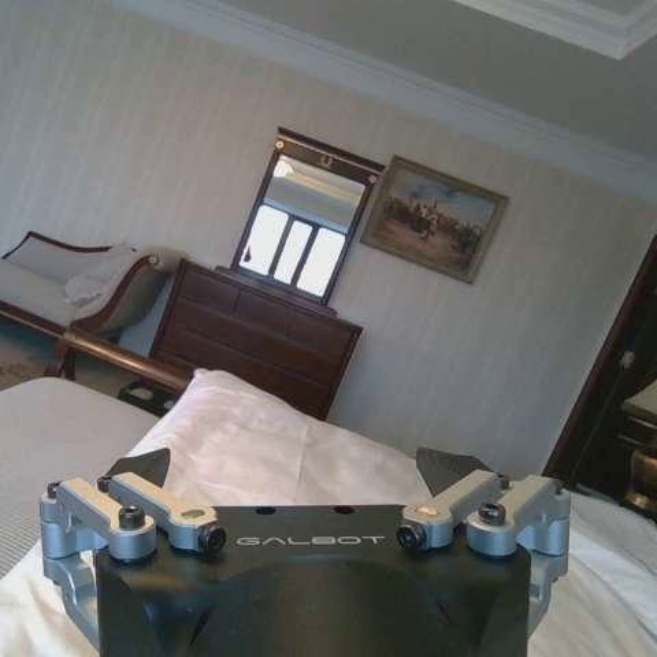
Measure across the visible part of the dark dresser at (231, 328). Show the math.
True size ≈ 114.0 cm
Edge pixels: (167, 305), (344, 370)
Size in pixels = √((344 - 167)² + (370 - 305)²) = 189 px
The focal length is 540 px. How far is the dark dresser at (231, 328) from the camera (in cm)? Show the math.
Distance = focal length × true size / size in pixels = 540 × 114.0 / 189 = 325.7 cm
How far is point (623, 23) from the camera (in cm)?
245.1
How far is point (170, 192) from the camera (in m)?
3.678
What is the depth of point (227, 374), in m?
1.832
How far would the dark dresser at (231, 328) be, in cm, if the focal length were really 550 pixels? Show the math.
Distance = focal length × true size / size in pixels = 550 × 114.0 / 189 = 331.7 cm
